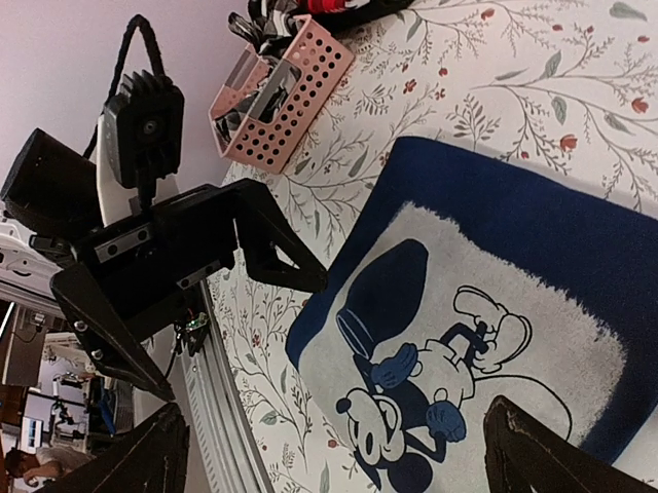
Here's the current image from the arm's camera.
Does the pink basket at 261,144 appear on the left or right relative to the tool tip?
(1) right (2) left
(2) left
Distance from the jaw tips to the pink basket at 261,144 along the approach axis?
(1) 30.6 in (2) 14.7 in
(2) 14.7 in
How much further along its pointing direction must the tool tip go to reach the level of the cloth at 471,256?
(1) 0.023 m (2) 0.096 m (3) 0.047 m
(2) 0.096 m
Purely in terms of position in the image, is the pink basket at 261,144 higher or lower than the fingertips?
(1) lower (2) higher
(2) higher
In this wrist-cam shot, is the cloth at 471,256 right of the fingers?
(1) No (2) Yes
(2) Yes
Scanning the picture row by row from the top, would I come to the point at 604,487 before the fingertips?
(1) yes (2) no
(2) no
